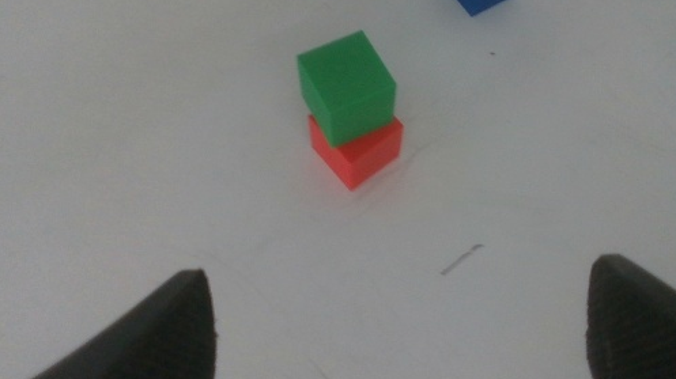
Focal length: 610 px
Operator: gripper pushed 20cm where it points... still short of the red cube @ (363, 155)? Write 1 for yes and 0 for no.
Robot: 1
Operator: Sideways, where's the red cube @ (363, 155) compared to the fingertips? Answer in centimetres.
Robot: 2.0cm left
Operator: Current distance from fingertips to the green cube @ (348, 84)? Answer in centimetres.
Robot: 28.9cm
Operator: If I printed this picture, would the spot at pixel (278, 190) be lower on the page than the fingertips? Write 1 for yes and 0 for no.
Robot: 0
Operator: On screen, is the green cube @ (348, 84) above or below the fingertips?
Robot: above
